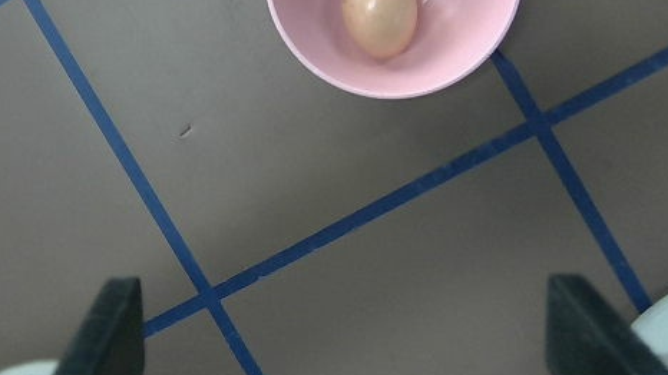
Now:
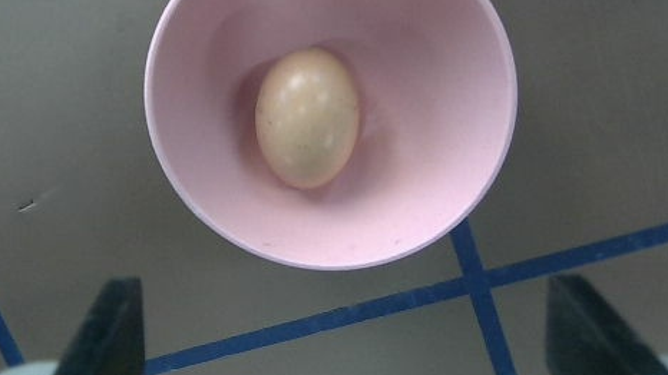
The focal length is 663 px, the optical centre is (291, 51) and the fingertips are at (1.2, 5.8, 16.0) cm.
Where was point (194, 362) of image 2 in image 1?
[332, 239]
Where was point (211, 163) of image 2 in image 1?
[320, 49]
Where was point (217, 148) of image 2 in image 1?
[321, 41]
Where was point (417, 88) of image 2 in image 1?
out of view
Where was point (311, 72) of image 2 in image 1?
out of view
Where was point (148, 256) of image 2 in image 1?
[281, 156]
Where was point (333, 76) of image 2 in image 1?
out of view
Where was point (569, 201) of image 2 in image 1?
[593, 41]
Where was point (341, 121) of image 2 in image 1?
out of view
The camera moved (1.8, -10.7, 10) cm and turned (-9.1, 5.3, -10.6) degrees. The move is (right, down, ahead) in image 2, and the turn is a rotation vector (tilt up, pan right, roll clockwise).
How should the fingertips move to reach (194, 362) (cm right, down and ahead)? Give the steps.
Match in image 1: (332, 239)
Lens distortion: small
Without the rotation = (332, 239) rotated by (9.1, -5.3, 10.6) degrees = (246, 128)
Shift in y = 128 − 362 = -234 px
Pixels from centre = 128 − 51 = 77 px
Depth = (focal length × move down − pixels from centre × move ahead) ÷ shift = (663 × (-10.7) − 77 × 10) ÷ (-234) = (-7094.1 − 770) ÷ (-234) = -7864.1 ÷ (-234) = 33.6 cm
Right of the camera = (x − centre x) × depth ÷ focal length = (194 − 291) × 33.6 ÷ 663 = -4.9 cm
Down from the camera = (y − centre y) × depth ÷ focal length = (362 − 51) × 33.6 ÷ 663 = 15.8 cm
From the fingertips = (right, down, depth) − fingertips = (-4.9, 15.8, 33.6) − (1.2, 5.8, 16.0) = (-6.1, 10.0, 17.6) cm
Between the fingers? no
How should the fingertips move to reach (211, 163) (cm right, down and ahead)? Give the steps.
Match in image 1: (320, 49)
Lens distortion: small
Without the rotation = (320, 49) rotated by (9.1, -5.3, 10.6) degrees = (269, -57)
Shift in y = -57 − 163 = -220 px
Pixels from centre = -57 − 51 = -108 px
Depth = (focal length × move down − pixels from centre × move ahead) ÷ shift = (663 × (-10.7) − (-108) × 10) ÷ (-220) = (-7094.1 − (-1080)) ÷ (-220) = -6014.1 ÷ (-220) = 27.3 cm
Right of the camera = (x − centre x) × depth ÷ focal length = (211 − 291) × 27.3 ÷ 663 = -3.3 cm
Down from the camera = (y − centre y) × depth ÷ focal length = (163 − 51) × 27.3 ÷ 663 = 4.6 cm
From the fingertips = (right, down, depth) − fingertips = (-3.3, 4.6, 27.3) − (1.2, 5.8, 16.0) = (-4.5, -1.2, 11.3) cm
Between the fingers? no
